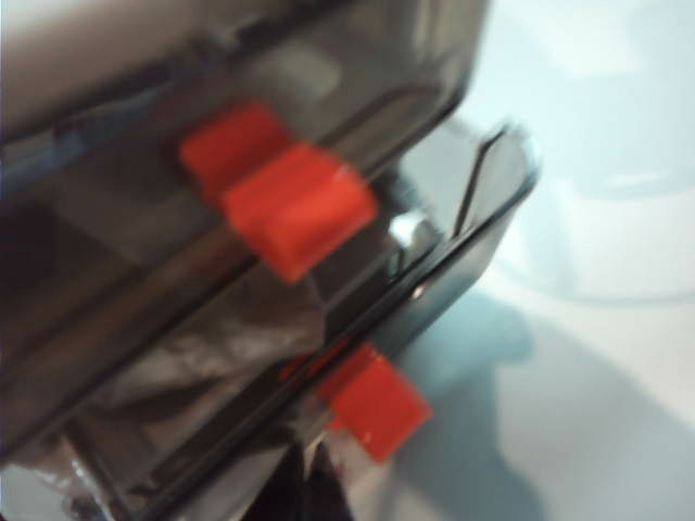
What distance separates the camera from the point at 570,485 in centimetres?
16.8

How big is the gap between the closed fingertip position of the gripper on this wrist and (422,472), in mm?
90

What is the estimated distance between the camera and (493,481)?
0.556 feet

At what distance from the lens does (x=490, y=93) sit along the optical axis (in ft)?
0.888

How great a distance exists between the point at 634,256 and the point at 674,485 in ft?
0.306

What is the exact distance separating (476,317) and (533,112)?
12.8 centimetres

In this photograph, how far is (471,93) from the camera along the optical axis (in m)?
0.271

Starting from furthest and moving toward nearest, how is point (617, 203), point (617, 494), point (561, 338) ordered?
point (617, 203), point (561, 338), point (617, 494)

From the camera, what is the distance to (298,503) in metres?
0.079

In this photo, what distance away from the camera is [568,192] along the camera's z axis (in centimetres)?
23.5

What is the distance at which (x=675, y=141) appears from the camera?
0.252m

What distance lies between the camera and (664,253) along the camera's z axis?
0.712ft

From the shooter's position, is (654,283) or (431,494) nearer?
(431,494)

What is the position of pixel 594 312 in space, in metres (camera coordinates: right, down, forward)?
(0.097, 0.021, 0.202)

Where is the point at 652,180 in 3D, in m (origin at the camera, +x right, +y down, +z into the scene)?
(0.142, -0.039, 0.238)

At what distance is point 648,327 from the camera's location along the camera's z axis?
0.652ft

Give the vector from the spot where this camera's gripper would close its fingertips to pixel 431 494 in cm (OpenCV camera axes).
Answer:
(3.5, 4.1, 7.3)

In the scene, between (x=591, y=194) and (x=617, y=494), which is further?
(x=591, y=194)

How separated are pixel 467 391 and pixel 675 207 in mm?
137

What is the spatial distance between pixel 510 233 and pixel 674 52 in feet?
0.570

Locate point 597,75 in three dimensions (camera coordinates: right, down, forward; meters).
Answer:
(0.135, -0.105, 0.278)

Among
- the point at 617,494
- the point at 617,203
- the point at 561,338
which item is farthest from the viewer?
the point at 617,203

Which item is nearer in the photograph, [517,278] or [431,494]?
[431,494]

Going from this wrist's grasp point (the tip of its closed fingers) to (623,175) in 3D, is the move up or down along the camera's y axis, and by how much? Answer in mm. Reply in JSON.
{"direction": "up", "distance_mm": 80}

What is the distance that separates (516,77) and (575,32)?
59 mm
